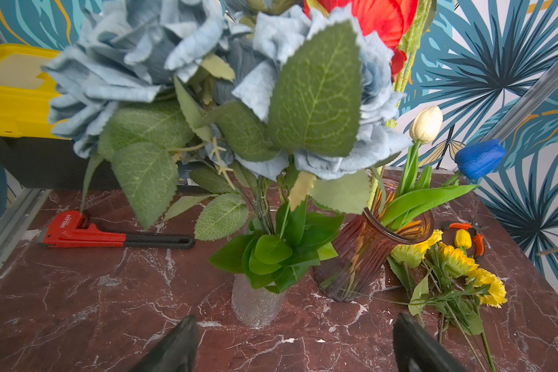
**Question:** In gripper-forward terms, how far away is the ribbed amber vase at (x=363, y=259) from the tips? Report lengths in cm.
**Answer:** 18.7

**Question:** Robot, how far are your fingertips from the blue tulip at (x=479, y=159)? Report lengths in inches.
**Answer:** 10.1

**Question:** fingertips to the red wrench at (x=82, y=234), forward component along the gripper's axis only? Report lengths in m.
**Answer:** 0.234

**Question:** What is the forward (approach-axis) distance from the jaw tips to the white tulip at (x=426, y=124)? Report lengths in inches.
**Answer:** 9.0

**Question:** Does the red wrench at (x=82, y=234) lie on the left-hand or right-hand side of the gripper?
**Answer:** left

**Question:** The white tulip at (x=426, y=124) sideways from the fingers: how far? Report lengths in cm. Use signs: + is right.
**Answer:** 16.6

